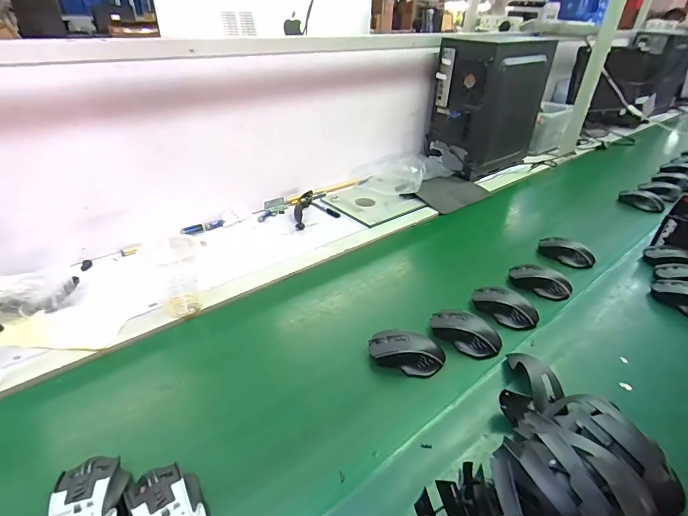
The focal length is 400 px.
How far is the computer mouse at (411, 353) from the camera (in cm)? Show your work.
Opposite edges: (369, 340), (442, 366)
True size: about 12.3 cm
Size in the image = sqrt((442 - 369)^2 + (366 - 340)^2) = 77 px
Distance = focal length * true size / size in the image = 400 * 12.3 / 77 = 63.9 cm
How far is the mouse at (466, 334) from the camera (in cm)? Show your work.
Opposite edges: (433, 313), (497, 354)
True size: about 12.9 cm
Size in the image = sqrt((497 - 433)^2 + (354 - 313)^2) = 76 px
Distance = focal length * true size / size in the image = 400 * 12.9 / 76 = 67.9 cm
